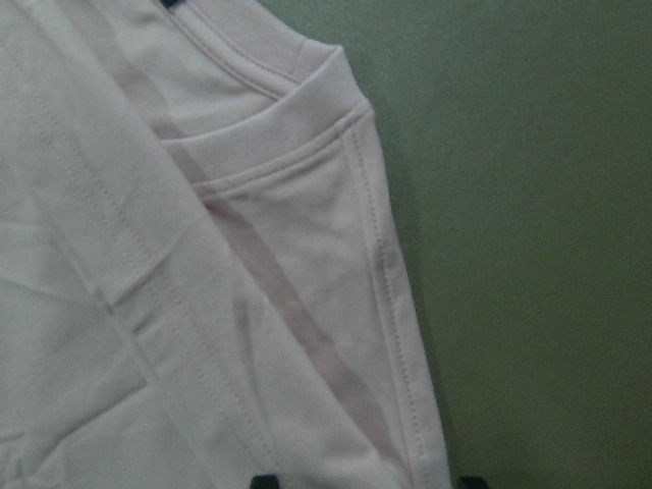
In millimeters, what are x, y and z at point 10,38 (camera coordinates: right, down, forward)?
(-110, -72, 163)

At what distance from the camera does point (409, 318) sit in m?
0.154

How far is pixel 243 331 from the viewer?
0.155m

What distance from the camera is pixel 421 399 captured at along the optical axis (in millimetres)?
152

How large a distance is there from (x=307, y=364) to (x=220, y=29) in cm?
11.7

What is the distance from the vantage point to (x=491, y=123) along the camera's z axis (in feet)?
0.505

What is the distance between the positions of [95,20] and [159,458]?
152mm

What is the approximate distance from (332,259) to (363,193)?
2.4 centimetres

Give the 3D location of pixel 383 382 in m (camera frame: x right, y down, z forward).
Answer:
(0.018, 0.045, 0.153)

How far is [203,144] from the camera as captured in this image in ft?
0.527

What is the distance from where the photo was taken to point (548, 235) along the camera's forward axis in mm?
151

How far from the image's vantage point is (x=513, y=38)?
15.5 centimetres

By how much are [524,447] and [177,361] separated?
115 mm

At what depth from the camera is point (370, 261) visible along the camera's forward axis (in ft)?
0.507

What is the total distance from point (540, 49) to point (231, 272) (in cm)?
12.5

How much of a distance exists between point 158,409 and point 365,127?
0.381ft

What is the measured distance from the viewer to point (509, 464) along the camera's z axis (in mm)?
150

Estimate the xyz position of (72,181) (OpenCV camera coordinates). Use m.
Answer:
(-0.087, -0.021, 0.160)
